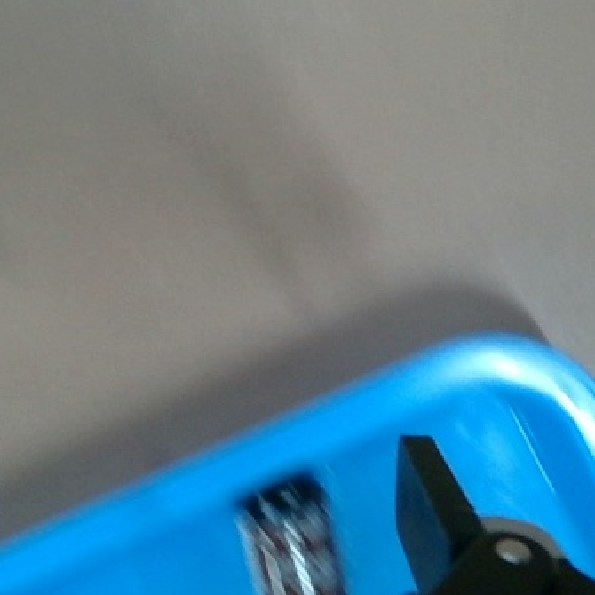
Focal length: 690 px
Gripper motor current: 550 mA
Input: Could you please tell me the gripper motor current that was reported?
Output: The gripper motor current is 550 mA.
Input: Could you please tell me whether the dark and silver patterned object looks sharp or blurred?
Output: Blurred
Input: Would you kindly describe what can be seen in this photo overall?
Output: A glossy blue tray with a rounded corner sits on a plain grey surface and casts a shadow on it. Inside the tray is an out-of-focus object with a dark end and a mottled silver, dark and brownish pattern. A black gripper part with a round metal screw head reaches in at the lower right.
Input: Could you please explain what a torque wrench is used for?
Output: A torque wrench is used to tighten a nut or bolt to a specific torque.
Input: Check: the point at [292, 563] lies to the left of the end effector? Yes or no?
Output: No
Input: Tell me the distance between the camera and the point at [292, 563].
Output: 20.6 cm.
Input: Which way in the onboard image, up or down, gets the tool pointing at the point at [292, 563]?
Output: Needs to go down.
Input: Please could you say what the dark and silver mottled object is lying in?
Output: In a blue tray
